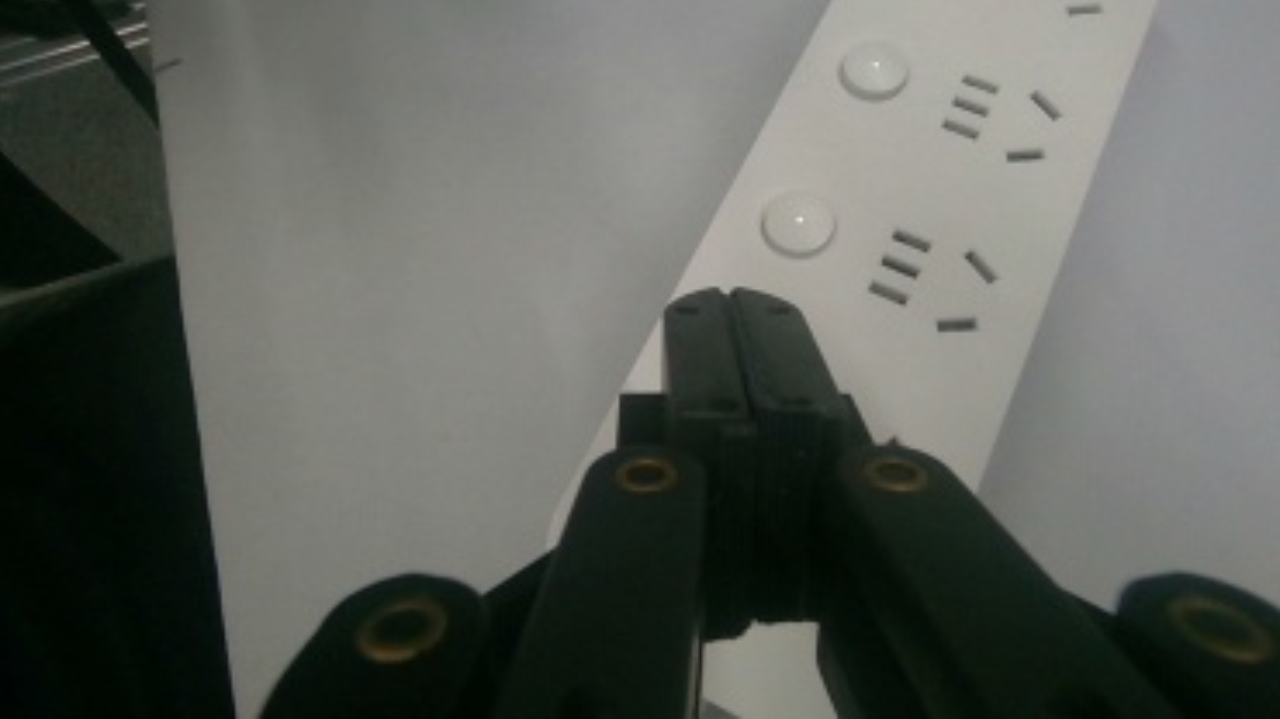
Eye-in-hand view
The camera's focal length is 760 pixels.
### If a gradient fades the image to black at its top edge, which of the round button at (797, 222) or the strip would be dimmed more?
the strip

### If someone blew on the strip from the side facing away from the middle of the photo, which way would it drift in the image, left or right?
left

